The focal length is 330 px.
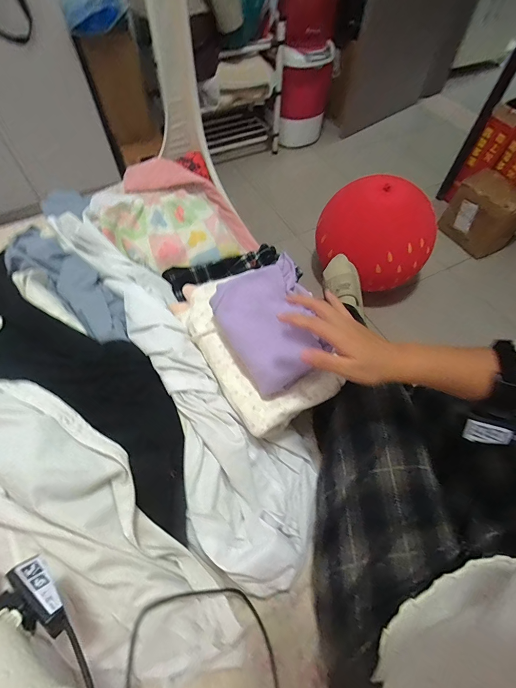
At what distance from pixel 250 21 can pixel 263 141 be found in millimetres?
565

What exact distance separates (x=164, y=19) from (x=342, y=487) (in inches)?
36.92

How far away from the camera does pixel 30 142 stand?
56.08 inches

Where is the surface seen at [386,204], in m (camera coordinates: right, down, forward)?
(0.432, -0.468, 1.114)

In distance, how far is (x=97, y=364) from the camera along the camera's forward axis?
521mm

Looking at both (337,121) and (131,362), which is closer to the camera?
(131,362)

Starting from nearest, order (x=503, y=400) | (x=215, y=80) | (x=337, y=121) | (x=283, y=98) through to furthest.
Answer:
(x=503, y=400) → (x=215, y=80) → (x=283, y=98) → (x=337, y=121)

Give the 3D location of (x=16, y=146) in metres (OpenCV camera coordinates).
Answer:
(-1.021, -0.835, 1.404)

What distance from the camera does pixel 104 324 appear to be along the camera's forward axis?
564 millimetres

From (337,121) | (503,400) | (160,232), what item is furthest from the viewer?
(337,121)

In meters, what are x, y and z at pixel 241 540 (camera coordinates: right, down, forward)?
(-0.025, 0.291, 0.491)

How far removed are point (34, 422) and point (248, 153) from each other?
6.774 feet

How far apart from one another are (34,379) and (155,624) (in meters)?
0.36

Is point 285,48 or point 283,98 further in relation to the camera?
point 283,98

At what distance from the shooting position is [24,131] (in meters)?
1.39

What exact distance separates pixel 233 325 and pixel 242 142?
190.9 cm

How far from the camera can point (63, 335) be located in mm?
528

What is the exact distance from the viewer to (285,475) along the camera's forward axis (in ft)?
1.80

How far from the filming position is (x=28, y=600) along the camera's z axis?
0.30 meters

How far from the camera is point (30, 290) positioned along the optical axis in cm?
52.4

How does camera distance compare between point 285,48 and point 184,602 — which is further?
point 285,48

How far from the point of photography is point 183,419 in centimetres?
53.5

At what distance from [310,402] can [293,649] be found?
33.5 centimetres
